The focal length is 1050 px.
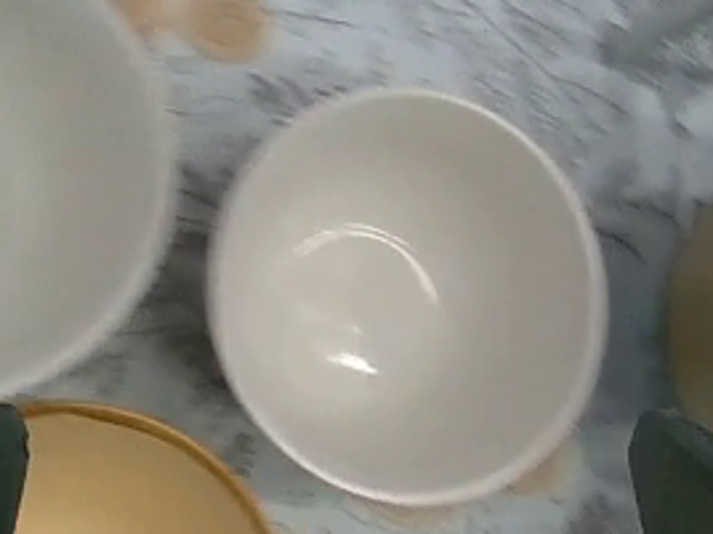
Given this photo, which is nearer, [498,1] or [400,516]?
[400,516]

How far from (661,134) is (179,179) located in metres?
0.185

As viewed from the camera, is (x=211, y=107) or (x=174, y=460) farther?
(x=211, y=107)

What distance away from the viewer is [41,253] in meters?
0.286

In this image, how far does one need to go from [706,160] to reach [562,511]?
5.78 inches

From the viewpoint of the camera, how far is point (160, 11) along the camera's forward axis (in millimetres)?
341

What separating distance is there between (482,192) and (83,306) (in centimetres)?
12.7

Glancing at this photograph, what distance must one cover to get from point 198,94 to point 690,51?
0.195 m

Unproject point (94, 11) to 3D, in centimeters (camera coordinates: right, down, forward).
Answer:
(-6.3, -6.1, 25.1)

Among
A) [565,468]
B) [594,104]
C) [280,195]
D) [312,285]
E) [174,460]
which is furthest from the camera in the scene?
[594,104]

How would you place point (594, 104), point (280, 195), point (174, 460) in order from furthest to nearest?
point (594, 104), point (280, 195), point (174, 460)

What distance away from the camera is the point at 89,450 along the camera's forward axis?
252 millimetres

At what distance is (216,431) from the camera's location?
324 mm

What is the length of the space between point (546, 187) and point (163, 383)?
0.428 feet

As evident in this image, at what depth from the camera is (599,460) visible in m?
0.367

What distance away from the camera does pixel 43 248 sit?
11.24 inches

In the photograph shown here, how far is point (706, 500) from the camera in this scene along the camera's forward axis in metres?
0.123

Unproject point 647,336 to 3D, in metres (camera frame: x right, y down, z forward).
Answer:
(0.106, 0.025, 0.383)

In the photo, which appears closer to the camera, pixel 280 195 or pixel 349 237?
pixel 280 195

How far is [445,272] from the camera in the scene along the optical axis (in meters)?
0.338

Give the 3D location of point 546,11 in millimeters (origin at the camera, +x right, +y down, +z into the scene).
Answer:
(70, -94, 390)

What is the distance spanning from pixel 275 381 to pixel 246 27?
0.119 metres

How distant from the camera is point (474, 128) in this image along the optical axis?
0.304 meters
